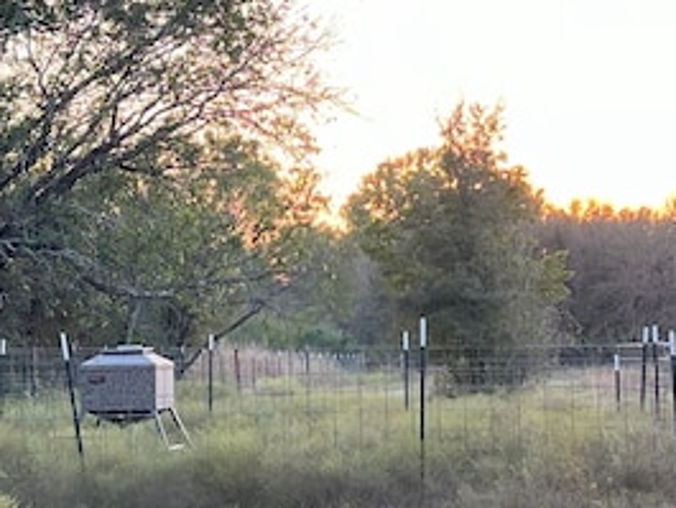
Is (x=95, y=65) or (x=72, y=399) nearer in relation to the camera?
(x=72, y=399)

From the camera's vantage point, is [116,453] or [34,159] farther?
[34,159]

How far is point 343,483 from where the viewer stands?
9.97 m

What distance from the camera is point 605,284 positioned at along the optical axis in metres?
43.7

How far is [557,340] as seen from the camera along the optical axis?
26827mm

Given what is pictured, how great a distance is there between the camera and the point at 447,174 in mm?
23071

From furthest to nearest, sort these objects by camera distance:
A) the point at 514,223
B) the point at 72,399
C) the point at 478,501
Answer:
the point at 514,223 → the point at 72,399 → the point at 478,501

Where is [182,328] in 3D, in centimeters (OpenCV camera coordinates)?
(-342, 162, 2653)

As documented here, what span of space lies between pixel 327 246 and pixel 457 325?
346 cm

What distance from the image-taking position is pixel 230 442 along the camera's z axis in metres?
10.4

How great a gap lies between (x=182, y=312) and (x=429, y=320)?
5881 millimetres

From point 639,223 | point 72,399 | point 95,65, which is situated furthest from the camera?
point 639,223

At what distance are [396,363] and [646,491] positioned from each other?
18.7 feet

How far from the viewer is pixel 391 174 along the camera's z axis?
82.7 ft

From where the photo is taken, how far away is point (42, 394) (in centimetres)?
1324

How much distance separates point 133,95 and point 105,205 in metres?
2.06

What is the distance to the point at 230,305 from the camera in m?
23.4

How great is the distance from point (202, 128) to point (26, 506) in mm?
10986

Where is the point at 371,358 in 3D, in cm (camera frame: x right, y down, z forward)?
(47, 149, 1742)

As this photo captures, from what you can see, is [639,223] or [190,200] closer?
[190,200]

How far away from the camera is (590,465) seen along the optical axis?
32.7 feet

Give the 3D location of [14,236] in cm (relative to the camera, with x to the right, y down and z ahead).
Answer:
(-524, -29, 1946)

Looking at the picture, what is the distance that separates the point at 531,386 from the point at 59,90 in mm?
10026
